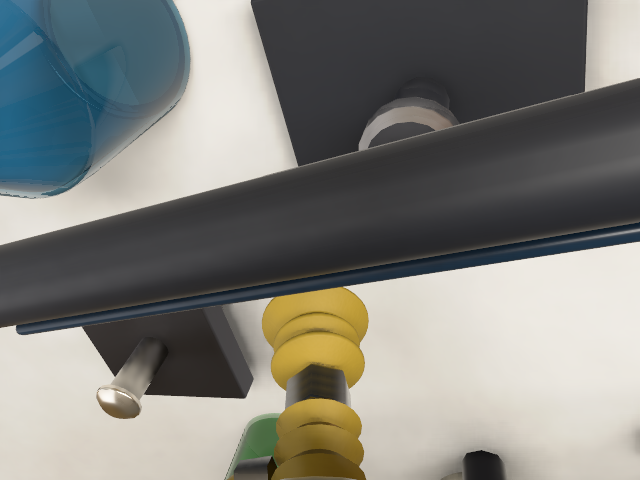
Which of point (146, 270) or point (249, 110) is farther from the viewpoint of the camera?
point (249, 110)

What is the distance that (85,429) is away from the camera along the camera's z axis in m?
0.585

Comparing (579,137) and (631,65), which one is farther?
(631,65)

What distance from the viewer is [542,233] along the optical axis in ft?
0.173

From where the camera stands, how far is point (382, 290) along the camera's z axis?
14.24 inches

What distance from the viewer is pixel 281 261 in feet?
0.202

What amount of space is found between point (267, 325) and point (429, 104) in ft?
0.412

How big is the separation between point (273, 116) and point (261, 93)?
15 millimetres

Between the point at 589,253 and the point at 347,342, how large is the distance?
0.836 feet

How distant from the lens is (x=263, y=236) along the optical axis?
6.1 cm

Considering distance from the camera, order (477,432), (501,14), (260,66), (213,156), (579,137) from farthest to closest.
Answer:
1. (477,432)
2. (213,156)
3. (260,66)
4. (501,14)
5. (579,137)

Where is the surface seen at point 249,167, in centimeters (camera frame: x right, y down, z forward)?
(-4.5, -4.6, 32.8)

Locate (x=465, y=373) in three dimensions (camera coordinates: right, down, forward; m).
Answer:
(0.110, 0.101, 0.390)

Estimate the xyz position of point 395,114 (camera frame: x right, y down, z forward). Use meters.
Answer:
(0.030, -0.049, 0.201)

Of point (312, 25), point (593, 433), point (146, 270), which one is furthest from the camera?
point (593, 433)

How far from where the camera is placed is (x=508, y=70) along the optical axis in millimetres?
241

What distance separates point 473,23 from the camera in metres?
0.233

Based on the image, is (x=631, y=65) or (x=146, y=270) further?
(x=631, y=65)

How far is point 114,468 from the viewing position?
0.625 meters

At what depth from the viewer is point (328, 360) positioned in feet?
0.343

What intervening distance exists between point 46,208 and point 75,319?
0.336m

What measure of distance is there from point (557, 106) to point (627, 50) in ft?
0.782

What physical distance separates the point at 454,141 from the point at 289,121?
23.8 cm
